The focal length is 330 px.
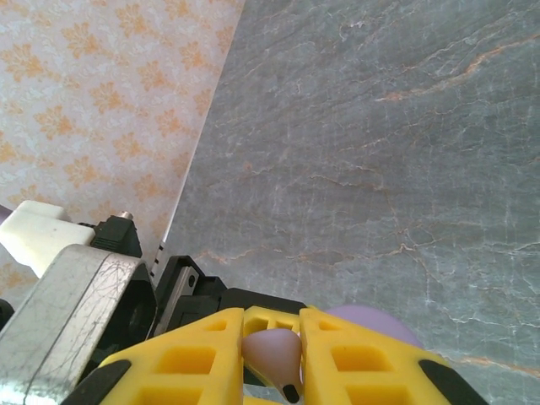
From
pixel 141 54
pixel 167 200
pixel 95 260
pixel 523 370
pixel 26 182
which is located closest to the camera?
pixel 95 260

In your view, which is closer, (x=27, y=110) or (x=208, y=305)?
(x=208, y=305)

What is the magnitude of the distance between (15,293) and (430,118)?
0.706m

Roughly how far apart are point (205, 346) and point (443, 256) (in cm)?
27.6

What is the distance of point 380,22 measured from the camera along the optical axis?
39.1cm

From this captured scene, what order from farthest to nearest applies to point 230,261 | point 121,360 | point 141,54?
point 141,54
point 230,261
point 121,360

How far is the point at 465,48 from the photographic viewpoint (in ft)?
1.032

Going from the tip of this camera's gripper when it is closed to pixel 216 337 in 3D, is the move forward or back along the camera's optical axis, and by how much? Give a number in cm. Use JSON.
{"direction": "back", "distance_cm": 2.1}

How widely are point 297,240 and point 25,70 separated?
49.7 centimetres

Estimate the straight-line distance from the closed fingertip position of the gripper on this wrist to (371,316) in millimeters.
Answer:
46

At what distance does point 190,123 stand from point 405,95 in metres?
0.481

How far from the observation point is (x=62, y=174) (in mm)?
580

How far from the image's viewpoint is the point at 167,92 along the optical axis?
2.159 feet

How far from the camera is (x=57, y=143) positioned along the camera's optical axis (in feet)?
1.846

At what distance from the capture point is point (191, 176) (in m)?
0.628

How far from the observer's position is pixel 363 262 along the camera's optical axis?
1.124ft

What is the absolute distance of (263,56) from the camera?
0.543 m

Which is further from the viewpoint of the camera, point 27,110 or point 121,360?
point 27,110

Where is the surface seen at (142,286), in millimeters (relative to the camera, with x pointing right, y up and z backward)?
(-42, -28, -104)

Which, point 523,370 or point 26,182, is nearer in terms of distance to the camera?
point 523,370

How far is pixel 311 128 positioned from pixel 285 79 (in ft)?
0.356

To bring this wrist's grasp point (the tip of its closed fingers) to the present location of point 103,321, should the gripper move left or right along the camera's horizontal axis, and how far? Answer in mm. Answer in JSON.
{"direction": "left", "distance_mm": 45}

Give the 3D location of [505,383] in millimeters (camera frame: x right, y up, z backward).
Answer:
(172, -136, -242)

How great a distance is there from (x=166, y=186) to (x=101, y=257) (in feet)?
2.108

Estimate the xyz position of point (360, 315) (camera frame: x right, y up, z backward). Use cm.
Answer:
(3.2, -4.3, -12.1)

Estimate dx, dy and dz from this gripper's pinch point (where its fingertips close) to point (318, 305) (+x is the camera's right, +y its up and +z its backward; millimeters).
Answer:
(50, -83, -277)

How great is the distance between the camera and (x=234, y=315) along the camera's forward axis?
84 mm
